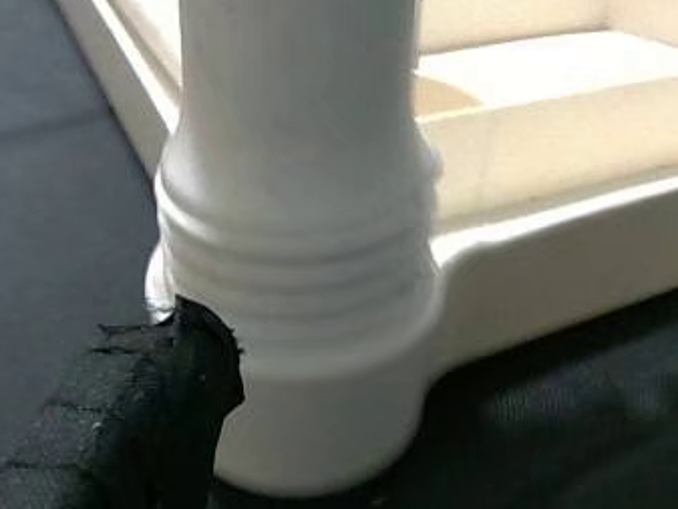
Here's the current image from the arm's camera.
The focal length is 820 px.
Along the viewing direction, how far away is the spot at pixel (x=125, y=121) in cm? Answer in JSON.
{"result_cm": 26.6}
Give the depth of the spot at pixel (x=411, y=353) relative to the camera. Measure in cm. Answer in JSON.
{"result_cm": 14.1}
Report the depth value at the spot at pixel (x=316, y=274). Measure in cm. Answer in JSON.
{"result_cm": 13.0}
